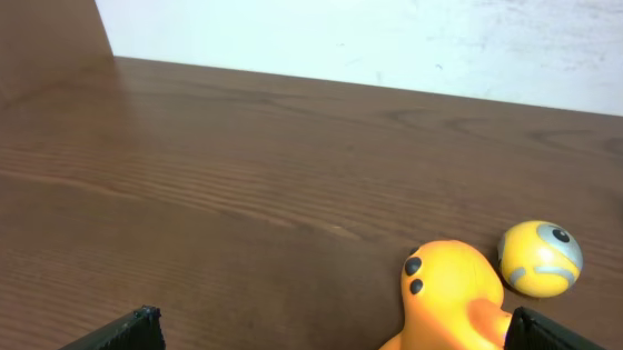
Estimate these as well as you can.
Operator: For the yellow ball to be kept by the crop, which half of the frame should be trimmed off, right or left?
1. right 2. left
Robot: 2
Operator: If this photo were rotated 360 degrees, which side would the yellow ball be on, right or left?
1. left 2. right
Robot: 2
